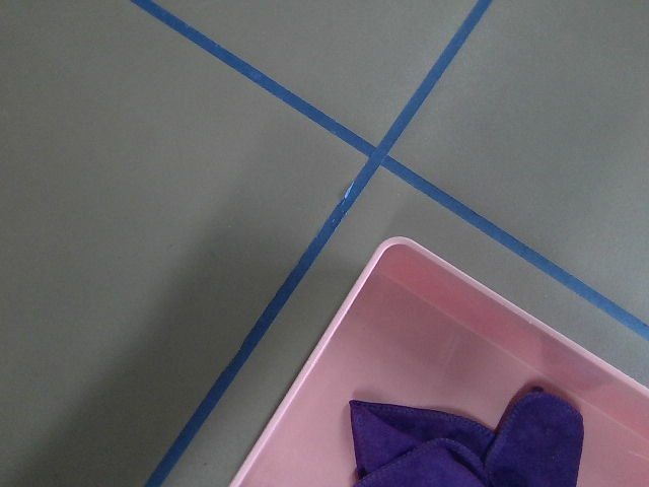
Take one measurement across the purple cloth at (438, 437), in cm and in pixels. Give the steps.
True span ≈ 17.0 cm
Edge pixels: (354, 437), (582, 437)
Apparent span = 582 - 354 = 228 px
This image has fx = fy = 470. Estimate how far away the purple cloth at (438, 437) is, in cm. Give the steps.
Depth = focal length · true span / apparent span = 470 · 17.0 / 228 = 35.0 cm
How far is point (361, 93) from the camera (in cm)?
38.8
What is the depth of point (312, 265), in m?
0.37
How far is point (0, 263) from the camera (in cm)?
35.8
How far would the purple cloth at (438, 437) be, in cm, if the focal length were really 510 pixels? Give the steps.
Depth = focal length · true span / apparent span = 510 · 17.0 / 228 = 38.0 cm
